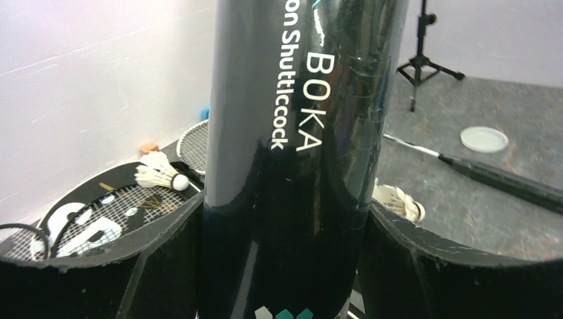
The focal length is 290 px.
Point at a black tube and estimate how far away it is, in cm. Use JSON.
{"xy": [298, 114], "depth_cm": 7.9}
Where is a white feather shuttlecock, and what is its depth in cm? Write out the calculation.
Position in the image: (157, 174)
Edges: (161, 186), (165, 154)
Size in the image = sqrt((165 - 161)^2 + (186 - 154)^2) = 32 px
Actual size ≈ 5.8 cm
Depth = focal length * actual size / size in the image = 290 * 5.8 / 32 = 52.6 cm
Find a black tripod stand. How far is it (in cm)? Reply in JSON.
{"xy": [419, 61], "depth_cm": 62.0}
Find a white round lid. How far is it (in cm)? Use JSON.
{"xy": [483, 139], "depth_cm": 47.7}
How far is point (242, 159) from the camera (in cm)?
8.6
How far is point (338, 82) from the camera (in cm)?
7.8
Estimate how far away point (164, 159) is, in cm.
50.0
